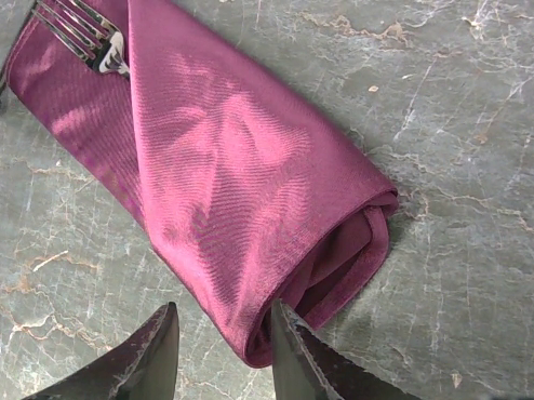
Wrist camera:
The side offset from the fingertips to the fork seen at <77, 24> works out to 8.4 cm to the left.
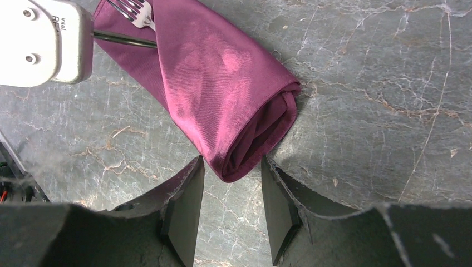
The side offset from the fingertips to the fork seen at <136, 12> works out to 9.7 cm to the left.
